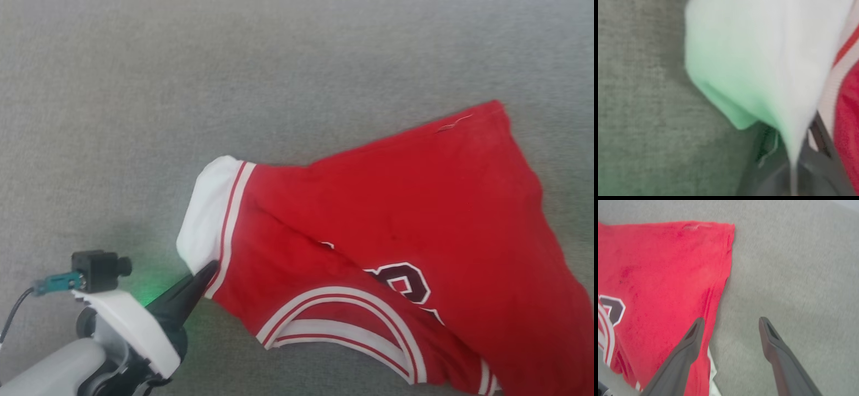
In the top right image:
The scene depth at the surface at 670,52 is 10.6 centimetres.
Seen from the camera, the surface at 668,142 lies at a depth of 10.2 centimetres.
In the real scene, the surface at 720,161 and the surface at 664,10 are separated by 5.0 centimetres, point to point.
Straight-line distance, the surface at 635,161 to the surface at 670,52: 3.2 centimetres.
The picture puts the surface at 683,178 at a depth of 10.2 centimetres.
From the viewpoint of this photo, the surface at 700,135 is 10.6 centimetres away.
